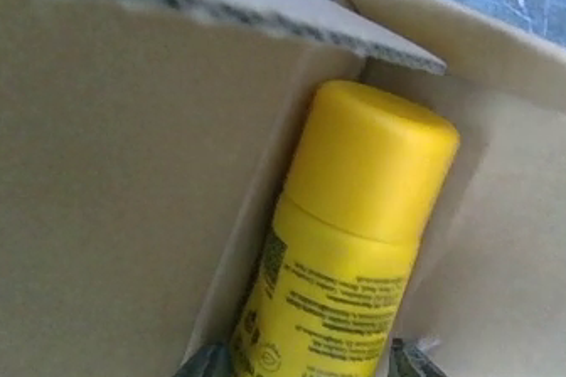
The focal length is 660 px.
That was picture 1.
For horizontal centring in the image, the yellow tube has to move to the left.
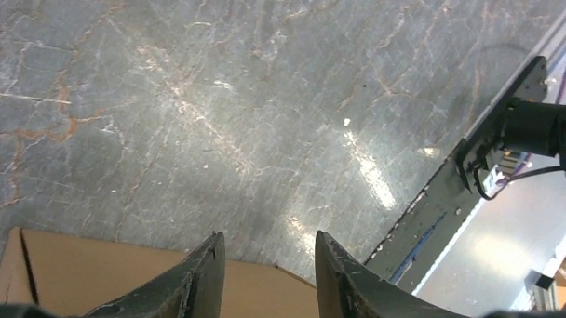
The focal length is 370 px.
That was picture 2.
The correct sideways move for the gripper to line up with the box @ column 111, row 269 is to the left.
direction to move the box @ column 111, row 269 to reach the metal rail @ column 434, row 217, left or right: right
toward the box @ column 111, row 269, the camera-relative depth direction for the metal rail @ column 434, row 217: closer
